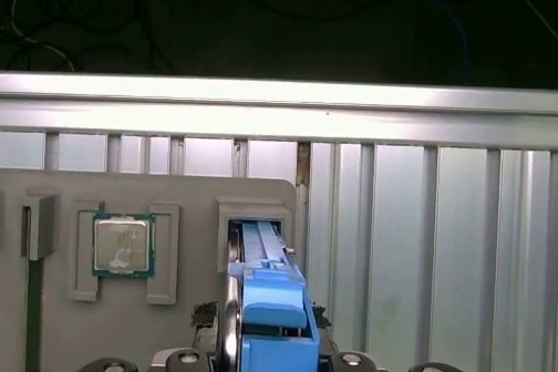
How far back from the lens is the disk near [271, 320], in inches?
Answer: 5 in
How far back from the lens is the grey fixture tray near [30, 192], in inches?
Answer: 10 in
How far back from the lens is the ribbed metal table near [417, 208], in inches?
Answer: 11 in
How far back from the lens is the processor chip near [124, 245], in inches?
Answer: 10 in
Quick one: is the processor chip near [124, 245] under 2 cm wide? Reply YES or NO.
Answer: NO
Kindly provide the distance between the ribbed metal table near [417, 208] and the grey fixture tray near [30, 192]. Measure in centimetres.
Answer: 24 cm
